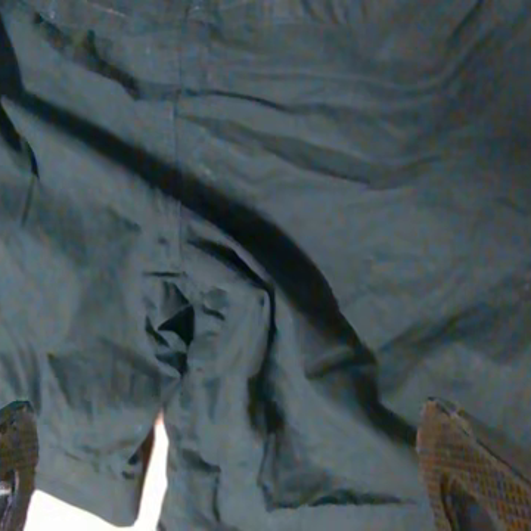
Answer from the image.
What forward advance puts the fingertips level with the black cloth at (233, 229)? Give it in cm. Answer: 25.2 cm
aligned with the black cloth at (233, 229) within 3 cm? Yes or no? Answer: no
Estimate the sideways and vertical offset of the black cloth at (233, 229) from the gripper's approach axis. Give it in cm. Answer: right 0.5 cm, down 5.0 cm
